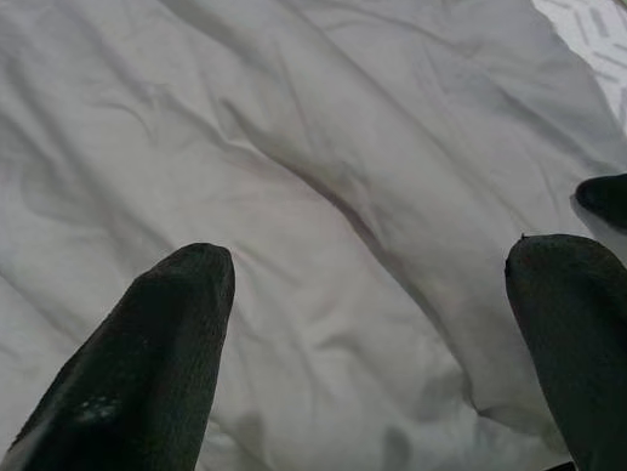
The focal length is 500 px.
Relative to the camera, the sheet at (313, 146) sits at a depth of 28.6 cm.
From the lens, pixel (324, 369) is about 26.8 cm away.
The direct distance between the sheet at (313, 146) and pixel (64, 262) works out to 14.8 cm.
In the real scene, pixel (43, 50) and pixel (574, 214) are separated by 33.6 cm, point to point.
